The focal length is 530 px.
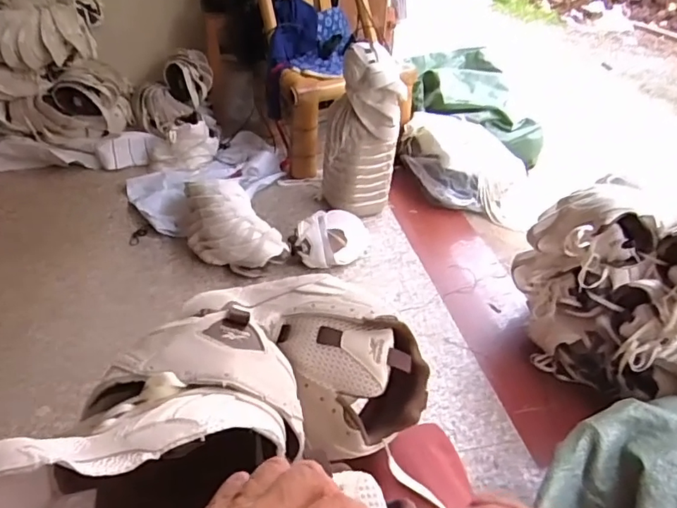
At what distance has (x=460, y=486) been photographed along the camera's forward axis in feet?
1.537

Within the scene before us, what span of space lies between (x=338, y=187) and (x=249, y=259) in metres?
0.403

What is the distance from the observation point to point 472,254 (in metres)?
1.538

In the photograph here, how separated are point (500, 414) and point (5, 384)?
3.284ft

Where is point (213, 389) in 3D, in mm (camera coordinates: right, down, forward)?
(-80, 86, 338)

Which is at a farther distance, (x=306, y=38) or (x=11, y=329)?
(x=306, y=38)

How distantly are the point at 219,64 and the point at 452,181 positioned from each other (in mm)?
1024

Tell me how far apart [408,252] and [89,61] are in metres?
1.231

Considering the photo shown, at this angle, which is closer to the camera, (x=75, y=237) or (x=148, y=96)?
(x=75, y=237)

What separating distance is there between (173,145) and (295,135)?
39.3 cm

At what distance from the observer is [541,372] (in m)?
1.153

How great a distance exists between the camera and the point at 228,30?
2005 millimetres

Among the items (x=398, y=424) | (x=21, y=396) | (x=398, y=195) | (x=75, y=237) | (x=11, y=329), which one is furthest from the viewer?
(x=398, y=195)

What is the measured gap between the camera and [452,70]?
2058mm

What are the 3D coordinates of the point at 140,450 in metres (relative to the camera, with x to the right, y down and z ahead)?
(-0.103, 0.102, 0.275)

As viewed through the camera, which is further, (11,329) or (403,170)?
(403,170)

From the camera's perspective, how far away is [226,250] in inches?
50.69

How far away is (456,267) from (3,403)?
1.122m

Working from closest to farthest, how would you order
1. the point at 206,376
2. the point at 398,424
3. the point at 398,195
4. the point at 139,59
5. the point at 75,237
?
the point at 206,376, the point at 398,424, the point at 75,237, the point at 398,195, the point at 139,59

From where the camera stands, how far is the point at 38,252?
141.4cm

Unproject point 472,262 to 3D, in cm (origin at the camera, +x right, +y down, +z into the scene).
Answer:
(38.3, 2.5, 150.5)

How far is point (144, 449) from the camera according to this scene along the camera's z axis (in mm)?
276

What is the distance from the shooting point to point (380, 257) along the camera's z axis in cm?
143.2
